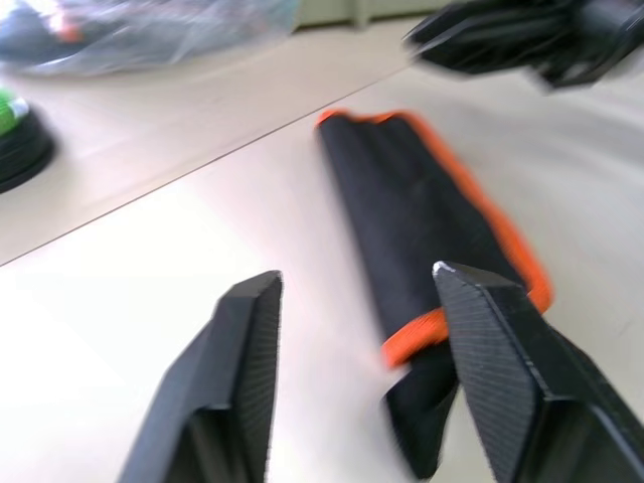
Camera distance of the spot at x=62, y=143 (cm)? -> 25.0 centimeters.
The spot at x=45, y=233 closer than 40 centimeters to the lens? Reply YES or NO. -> YES.
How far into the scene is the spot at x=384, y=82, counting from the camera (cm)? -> 34.0 centimeters.
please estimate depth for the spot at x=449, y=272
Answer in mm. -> 93 millimeters.
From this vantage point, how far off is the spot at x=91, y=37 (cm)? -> 28.2 centimeters.
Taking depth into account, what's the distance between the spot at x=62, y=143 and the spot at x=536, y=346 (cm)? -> 28.6 centimeters.
